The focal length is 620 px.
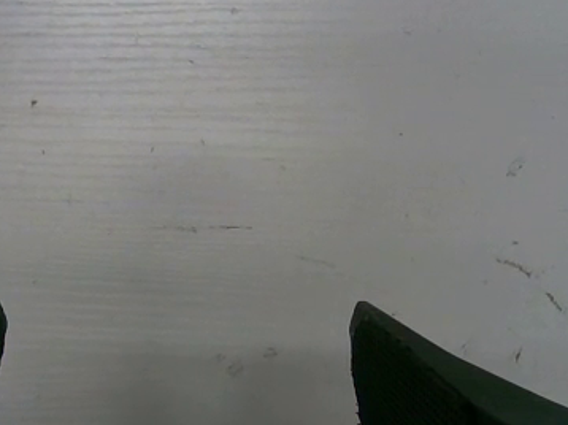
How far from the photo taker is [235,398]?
0.244 meters

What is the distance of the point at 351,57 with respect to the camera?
0.800ft

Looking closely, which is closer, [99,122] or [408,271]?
[99,122]

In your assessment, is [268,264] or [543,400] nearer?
[543,400]

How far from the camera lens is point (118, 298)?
0.769ft

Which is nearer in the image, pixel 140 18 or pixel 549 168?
pixel 140 18

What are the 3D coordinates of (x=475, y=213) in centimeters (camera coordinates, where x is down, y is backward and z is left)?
(0.1, -25.5, -7.4)

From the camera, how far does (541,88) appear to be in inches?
10.10

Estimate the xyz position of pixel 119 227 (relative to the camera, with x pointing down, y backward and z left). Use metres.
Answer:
(0.006, -0.233, 0.063)

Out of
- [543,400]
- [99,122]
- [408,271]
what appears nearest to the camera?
[543,400]

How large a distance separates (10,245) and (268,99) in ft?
0.372

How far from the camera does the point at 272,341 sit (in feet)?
0.804

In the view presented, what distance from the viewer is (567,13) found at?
0.841ft

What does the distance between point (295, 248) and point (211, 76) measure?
0.073 meters

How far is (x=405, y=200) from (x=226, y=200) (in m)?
0.070

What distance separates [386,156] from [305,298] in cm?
6.3

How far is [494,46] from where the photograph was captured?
25.3 centimetres

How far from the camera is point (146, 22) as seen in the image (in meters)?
0.231

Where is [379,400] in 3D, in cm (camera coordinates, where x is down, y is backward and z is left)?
(3.7, -12.5, -1.9)

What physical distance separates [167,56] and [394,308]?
13.2 cm

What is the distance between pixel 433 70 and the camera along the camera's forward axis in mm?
249

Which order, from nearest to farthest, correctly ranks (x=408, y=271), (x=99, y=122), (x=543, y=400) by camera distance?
1. (x=543, y=400)
2. (x=99, y=122)
3. (x=408, y=271)

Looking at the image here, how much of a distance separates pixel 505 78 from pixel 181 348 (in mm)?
163
